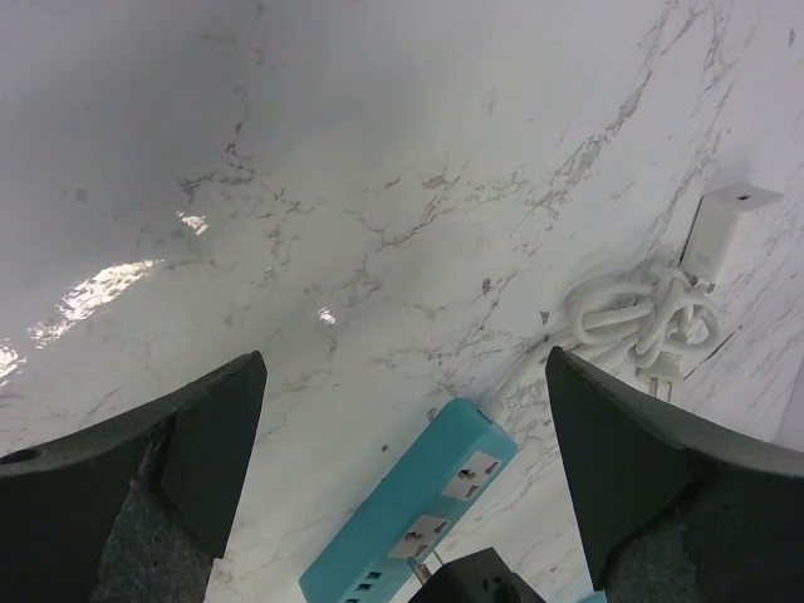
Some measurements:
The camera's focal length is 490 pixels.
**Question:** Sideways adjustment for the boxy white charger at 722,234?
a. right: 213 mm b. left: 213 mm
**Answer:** a

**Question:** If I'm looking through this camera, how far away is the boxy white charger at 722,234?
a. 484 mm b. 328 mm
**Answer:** b

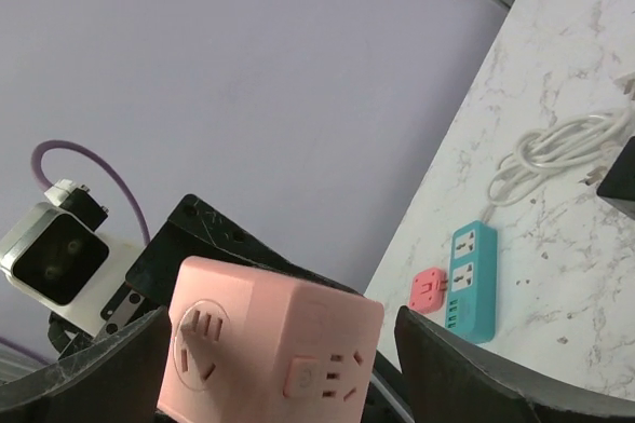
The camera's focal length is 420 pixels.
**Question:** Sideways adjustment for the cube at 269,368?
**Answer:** left: 4 mm

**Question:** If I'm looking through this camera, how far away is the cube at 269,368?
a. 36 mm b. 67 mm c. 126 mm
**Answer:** c

